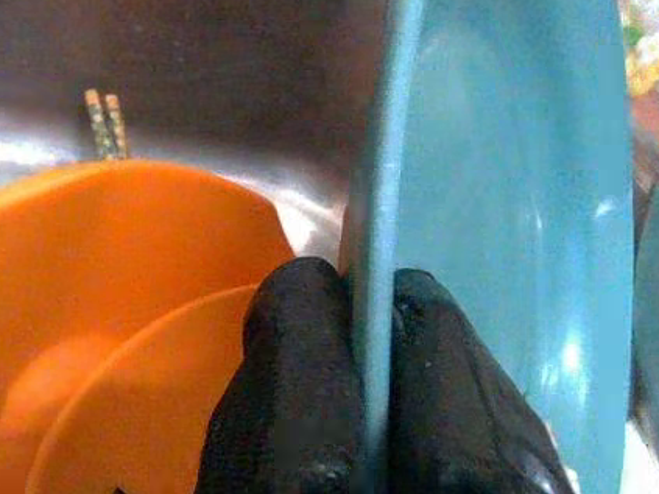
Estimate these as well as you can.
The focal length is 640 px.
Is point (x=2, y=326) less than 26 centimeters from the camera?

Yes

How much distance separates the camera from point (x=569, y=102), in cm?

20.8 centimeters

What is the true 3D distance from point (x=524, y=208) to point (x=569, y=102), in cm?

3.7 centimeters

Is point (x=503, y=52) more remote from the camera than point (x=384, y=317)?

Yes

How far away from the viewer does point (x=30, y=72) sit, in cm?

28.1 centimeters

Distance of point (x=524, y=208) from the lens, in cm?

20.9 centimeters

How far off is point (x=426, y=429) from whoever took this picture, in cm?

6.3 centimeters

